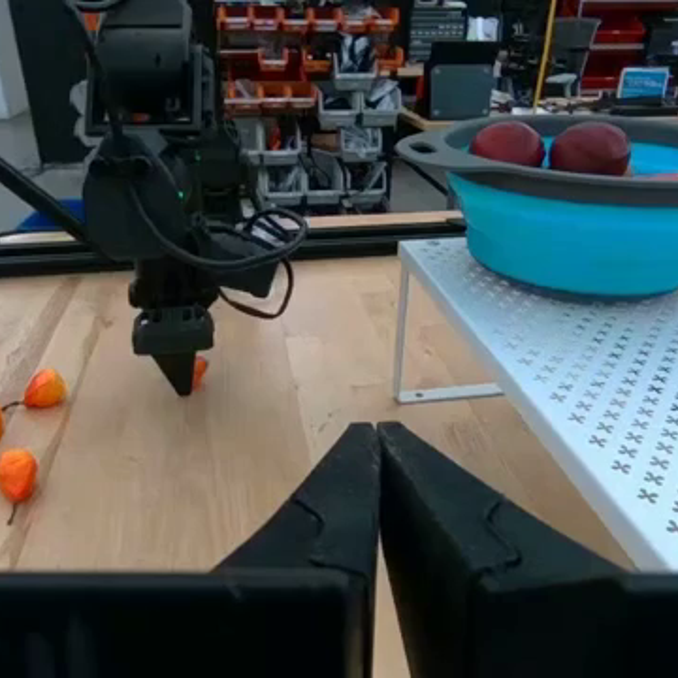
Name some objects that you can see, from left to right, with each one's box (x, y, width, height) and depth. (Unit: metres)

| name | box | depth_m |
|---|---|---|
| orange storage bin | [260, 83, 32, 32] | 2.315 |
| orange storage bin | [288, 83, 32, 28] | 2.319 |
| orange storage bin | [377, 45, 28, 27] | 2.321 |
| white perforated metal stand | [394, 266, 109, 139] | 0.517 |
| dark red apple | [471, 121, 75, 47] | 0.385 |
| gray office chair | [546, 17, 55, 81] | 3.549 |
| dark red apple | [550, 122, 81, 53] | 0.371 |

